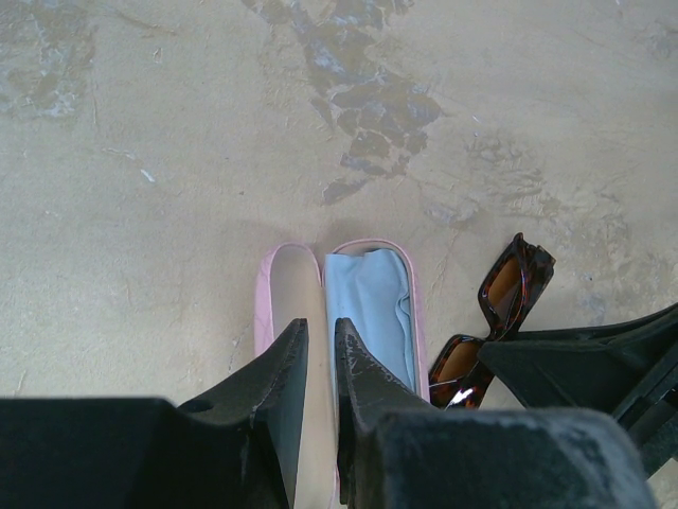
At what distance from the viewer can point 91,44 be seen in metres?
0.232

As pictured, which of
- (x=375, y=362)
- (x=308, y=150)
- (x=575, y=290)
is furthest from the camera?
(x=575, y=290)

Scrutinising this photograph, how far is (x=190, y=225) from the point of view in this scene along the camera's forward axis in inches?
9.54

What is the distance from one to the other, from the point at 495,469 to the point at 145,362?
0.237 meters

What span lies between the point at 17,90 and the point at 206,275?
13.9cm

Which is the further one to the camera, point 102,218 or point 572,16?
point 572,16

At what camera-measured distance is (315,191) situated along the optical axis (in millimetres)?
269

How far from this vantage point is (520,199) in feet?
1.059

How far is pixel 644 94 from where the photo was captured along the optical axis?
0.379 m

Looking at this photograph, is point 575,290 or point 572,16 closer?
point 575,290

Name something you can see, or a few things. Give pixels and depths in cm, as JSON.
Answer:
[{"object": "blue cloth", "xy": [366, 308], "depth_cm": 25.0}]

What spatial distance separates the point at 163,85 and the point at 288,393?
8.81 inches

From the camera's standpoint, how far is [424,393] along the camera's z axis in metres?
0.228

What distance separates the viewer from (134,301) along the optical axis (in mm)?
230

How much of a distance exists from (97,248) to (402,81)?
0.227m

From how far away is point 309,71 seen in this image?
274 millimetres

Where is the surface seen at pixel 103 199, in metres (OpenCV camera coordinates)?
(-0.135, -0.032, 0.228)

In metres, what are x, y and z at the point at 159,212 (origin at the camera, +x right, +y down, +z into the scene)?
(-0.107, -0.026, 0.237)
